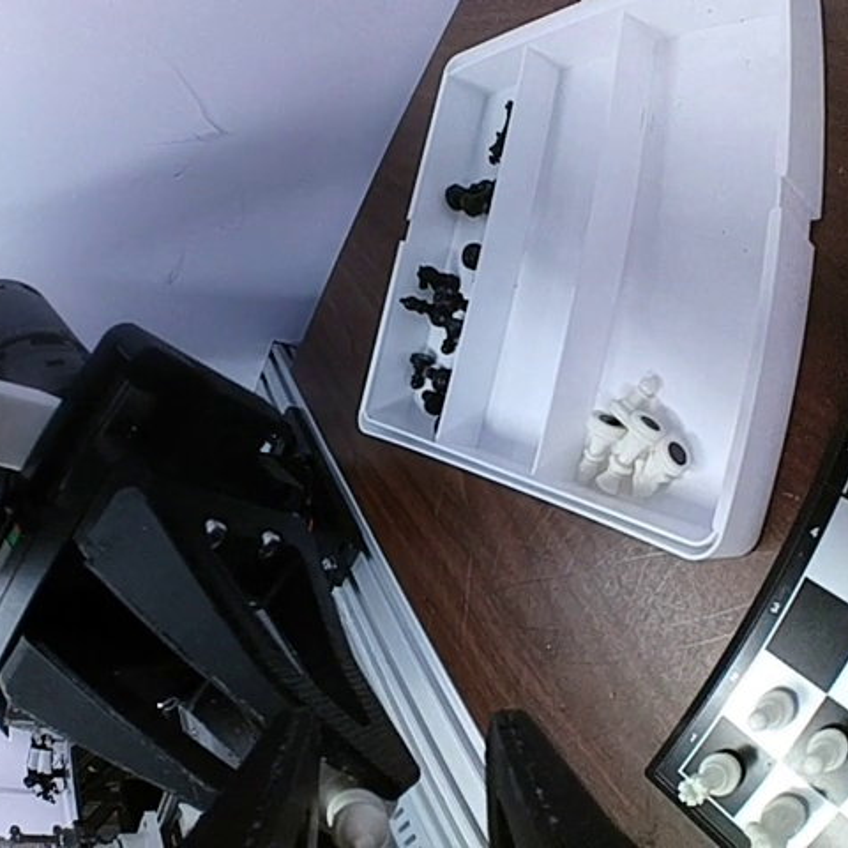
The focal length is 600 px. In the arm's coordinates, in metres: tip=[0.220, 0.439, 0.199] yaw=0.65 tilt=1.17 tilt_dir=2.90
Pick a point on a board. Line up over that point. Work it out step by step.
Board: pixel (845, 628)
Spot straight below the gripper: (777, 656)
Offset right in the picture ~ 0.028 m
Offset up in the picture ~ 0.006 m
Picture right, in the arm's axes = (cos(yaw), sin(yaw)) = (cos(0.65), sin(0.65)) = (0.796, 0.605)
Picture up, in the arm's axes = (-sin(yaw), cos(yaw)) = (-0.605, 0.796)
Move = offset right * picture right + offset up * picture up = 0.028 * (0.796, 0.605) + 0.006 * (-0.605, 0.796) = (0.019, 0.022) m
New position = tip + move = (0.220, 0.439) + (0.019, 0.022) = (0.239, 0.461) m
Length of the move = sqrt(0.019**2 + 0.022**2) = 0.029 m
Lined up already (within 0.02 m)? 0.029 >= 0.02, so no
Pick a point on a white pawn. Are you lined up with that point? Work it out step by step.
White pawn: pixel (829, 746)
Spot straight below the gripper: (777, 656)
Offset right in the picture ~ 0.021 m
Offset up in the picture ~ -0.035 m
Picture right, in the arm's axes = (cos(yaw), sin(yaw)) = (cos(0.65), sin(0.65)) = (0.796, 0.605)
Picture up, in the arm's axes = (-sin(yaw), cos(yaw)) = (-0.605, 0.796)
Move = offset right * picture right + offset up * picture up = 0.021 * (0.796, 0.605) + (-0.035) * (-0.605, 0.796) = (0.038, -0.015) m
New position = tip + move = (0.220, 0.439) + (0.038, -0.015) = (0.258, 0.424) m
Length of the move = sqrt(0.038**2 + (-0.015)**2) = 0.041 m
Lined up (within 0.02 m)? 0.041 >= 0.02, so no
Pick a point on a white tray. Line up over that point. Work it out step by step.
White tray: pixel (659, 172)
Spot straight below the gripper: (777, 656)
Offset right in the picture ~ -0.005 m
Offset up in the picture ~ 0.234 m
Picture right, in the arm's axes = (cos(yaw), sin(yaw)) = (cos(0.65), sin(0.65)) = (0.796, 0.605)
Picture up, in the arm's axes = (-sin(yaw), cos(yaw)) = (-0.605, 0.796)
Move = offset right * picture right + offset up * picture up = -0.005 * (0.796, 0.605) + 0.234 * (-0.605, 0.796) = (-0.146, 0.183) m
New position = tip + move = (0.220, 0.439) + (-0.146, 0.183) = (0.074, 0.622) m
Length of the move = sqrt((-0.146)**2 + 0.183**2) = 0.234 m
Lined up already (within 0.02 m)? 0.234 >= 0.02, so no
